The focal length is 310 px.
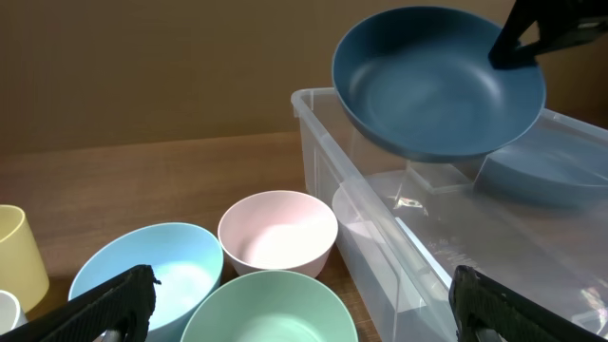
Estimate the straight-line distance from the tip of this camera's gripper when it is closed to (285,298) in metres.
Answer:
0.178

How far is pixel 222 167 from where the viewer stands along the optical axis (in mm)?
502

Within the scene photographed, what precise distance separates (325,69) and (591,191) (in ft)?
1.393

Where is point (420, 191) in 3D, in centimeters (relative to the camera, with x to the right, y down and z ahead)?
(16.5, 2.8, 44.2)

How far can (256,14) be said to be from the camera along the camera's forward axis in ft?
1.666

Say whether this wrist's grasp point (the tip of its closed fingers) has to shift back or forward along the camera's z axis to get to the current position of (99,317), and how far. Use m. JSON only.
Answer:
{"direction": "back", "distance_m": 0.025}

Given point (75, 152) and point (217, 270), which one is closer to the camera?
point (217, 270)

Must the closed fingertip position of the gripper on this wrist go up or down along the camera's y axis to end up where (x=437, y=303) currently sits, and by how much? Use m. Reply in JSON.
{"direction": "down", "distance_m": 0.023}

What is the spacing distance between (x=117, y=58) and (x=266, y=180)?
31.7 cm

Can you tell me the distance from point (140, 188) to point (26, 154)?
0.274 m

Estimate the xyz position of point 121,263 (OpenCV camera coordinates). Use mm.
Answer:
(-174, 86, 289)

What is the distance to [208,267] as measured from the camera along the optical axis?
30.4cm

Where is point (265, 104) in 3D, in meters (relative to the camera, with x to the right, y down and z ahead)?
(-0.076, -0.129, 0.587)

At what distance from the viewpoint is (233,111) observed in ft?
1.908

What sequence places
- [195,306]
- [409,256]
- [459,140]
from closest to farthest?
[409,256]
[195,306]
[459,140]

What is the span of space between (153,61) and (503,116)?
510 millimetres

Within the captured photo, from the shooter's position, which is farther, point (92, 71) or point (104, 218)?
point (92, 71)

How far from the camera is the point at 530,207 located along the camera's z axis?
39.9 centimetres

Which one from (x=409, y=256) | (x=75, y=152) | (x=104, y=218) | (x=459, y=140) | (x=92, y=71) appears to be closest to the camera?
(x=409, y=256)

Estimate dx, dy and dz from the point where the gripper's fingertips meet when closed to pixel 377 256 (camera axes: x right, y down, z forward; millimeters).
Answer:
(54, 28, 131)

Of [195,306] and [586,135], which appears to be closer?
[195,306]

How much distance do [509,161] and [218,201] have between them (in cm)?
38.7

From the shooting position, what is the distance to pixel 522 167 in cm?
38.0

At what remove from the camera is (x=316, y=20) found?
20.92 inches

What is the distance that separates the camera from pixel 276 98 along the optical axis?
1.925ft

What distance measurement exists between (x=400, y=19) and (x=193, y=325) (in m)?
0.346

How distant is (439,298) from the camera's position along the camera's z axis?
0.135 metres
